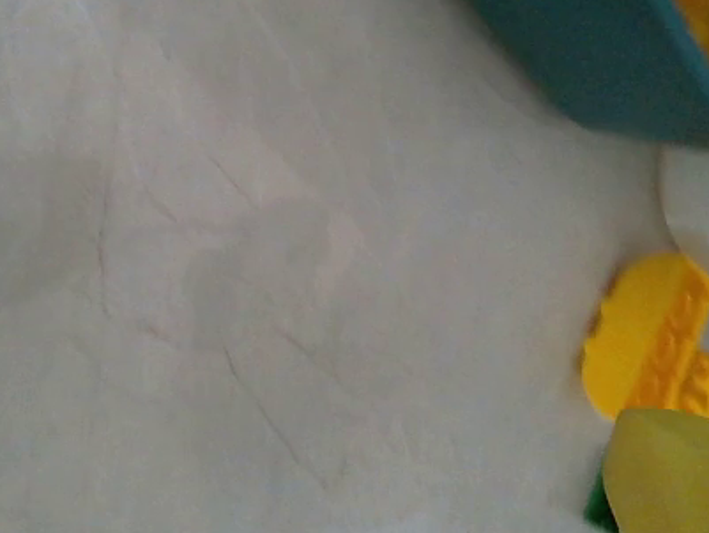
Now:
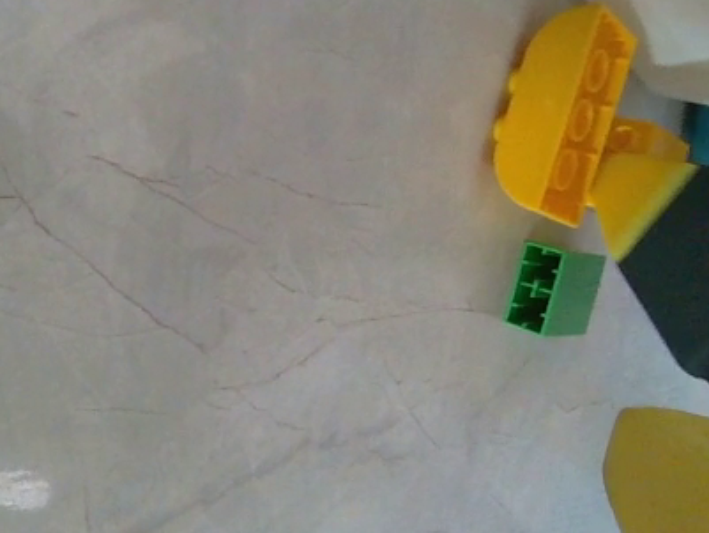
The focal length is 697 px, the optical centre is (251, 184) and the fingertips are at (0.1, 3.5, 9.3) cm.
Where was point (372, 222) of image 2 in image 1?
[470, 407]
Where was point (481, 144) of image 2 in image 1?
[572, 354]
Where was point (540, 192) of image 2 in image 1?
[621, 404]
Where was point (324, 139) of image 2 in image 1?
[440, 334]
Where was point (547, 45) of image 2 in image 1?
[637, 279]
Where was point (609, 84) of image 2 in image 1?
[691, 320]
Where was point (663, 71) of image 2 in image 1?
out of view
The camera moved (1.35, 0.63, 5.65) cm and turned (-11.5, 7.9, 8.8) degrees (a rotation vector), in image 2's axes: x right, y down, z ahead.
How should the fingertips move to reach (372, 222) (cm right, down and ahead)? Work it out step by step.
Same point in image 1: (470, 407)
Lens distortion: small
With the camera's turn undone = (470, 407) rotated by (11.5, -7.9, -8.8) degrees = (381, 230)
Shift in x = 381 − 372 = 9 px, too small to triangulate
Depth ≈ 19.0 cm
Right of the camera = (x − centre x) × depth ÷ focal length = (372 − 251) × 19.0 ÷ 697 = 3.3 cm
Down from the camera = (y − centre y) × depth ÷ focal length = (222 − 184) × 19.0 ÷ 697 = 1.0 cm
From the fingertips = (right, down, depth) − fingertips = (3.3, 1.0, 19.0) − (0.1, 3.5, 9.3) = (3.2, -2.5, 9.7) cm
Between the fingers? no
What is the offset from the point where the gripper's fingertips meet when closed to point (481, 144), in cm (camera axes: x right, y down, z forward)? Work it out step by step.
Same point in image 1: (572, 354)
Lens distortion: small, but the parallax is too slight for a reliable depth
Depth ≈ 21.7 cm
Right of the camera = (x − centre x) × depth ÷ focal length = (481 − 251) × 21.7 ÷ 697 = 7.2 cm
Down from the camera = (y − centre y) × depth ÷ focal length = (144 − 184) × 21.7 ÷ 697 = -1.2 cm
From the fingertips = (right, down, depth) − fingertips = (7.2, -1.2, 21.7) − (0.1, 3.5, 9.3) = (7.1, -4.7, 12.4) cm
Between the fingers? no
